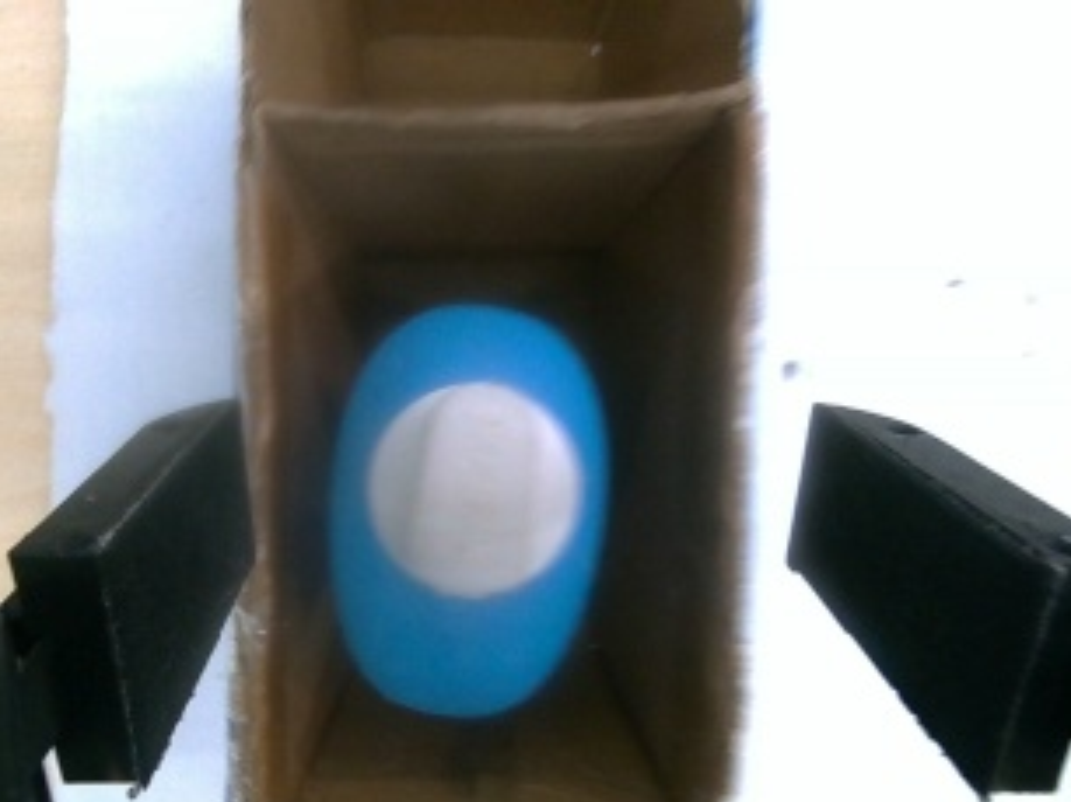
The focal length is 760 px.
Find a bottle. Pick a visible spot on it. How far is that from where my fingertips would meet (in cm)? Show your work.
Where the fingertips would meet: at (513, 471), depth ≈ 11.4 cm
Bottle: at (470, 509), depth ≈ 11.4 cm
Forward = object depth − fingertip depth = 11.4 − 11.4 = 0.0 cm
Right of the fingertips ≈ -0.6 cm
Down from the fingertips ≈ 0.6 cm
Straight-line distance = √(forward² + right² + down²) = √(0.0² + (-0.6)² + 0.6²) = 0.8 cm
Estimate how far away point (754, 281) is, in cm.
14.4
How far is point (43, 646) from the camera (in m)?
0.067
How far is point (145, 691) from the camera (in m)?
0.074
